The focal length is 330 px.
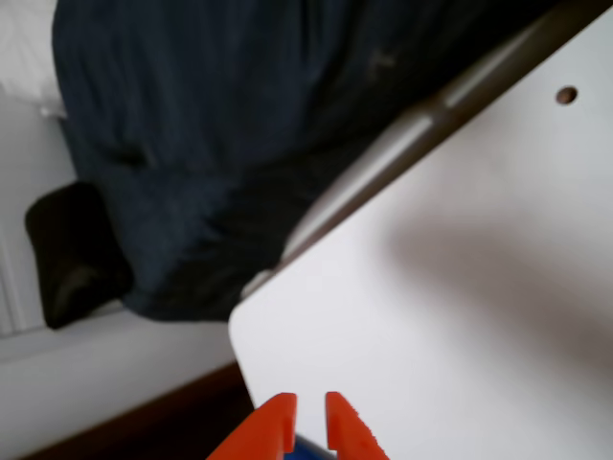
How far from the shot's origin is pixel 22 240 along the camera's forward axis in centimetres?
69.4

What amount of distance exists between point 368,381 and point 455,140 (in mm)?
163

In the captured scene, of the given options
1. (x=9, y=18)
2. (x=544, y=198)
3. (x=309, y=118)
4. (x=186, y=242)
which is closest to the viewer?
(x=544, y=198)

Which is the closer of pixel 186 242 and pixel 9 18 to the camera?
pixel 186 242

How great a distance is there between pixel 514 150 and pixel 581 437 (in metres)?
0.139

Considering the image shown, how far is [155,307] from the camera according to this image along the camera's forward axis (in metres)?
0.670

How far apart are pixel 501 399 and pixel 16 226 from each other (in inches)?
35.11

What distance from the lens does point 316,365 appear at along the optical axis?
259 mm

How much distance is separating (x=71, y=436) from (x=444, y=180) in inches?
30.15

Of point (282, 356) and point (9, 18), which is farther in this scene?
point (9, 18)

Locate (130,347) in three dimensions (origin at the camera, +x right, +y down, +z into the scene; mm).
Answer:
(-373, 240, 716)

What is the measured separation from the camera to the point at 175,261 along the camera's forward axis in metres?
0.554

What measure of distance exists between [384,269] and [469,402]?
86 mm

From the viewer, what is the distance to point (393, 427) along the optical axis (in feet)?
0.714

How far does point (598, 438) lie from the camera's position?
0.146m

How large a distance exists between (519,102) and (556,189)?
0.045 meters

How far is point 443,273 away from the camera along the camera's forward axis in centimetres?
18.9

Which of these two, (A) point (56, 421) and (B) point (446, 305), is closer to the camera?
(B) point (446, 305)

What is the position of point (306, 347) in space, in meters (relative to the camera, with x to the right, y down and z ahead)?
(0.002, 0.089, 0.264)

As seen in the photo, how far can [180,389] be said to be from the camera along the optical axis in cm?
73.5

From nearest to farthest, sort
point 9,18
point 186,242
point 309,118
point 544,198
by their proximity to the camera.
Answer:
point 544,198 < point 309,118 < point 186,242 < point 9,18

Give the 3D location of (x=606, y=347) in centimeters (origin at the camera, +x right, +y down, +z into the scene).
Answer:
(13.3, 4.9, 14.3)

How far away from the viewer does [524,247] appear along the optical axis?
0.162 metres
